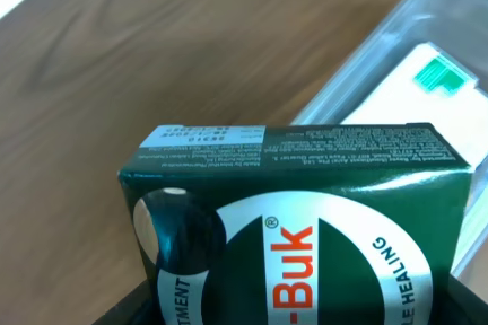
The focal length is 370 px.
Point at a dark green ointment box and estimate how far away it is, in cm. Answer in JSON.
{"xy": [297, 219], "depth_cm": 6.6}
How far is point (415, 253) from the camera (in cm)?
6.9
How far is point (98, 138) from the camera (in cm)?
35.6
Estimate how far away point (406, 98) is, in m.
0.284
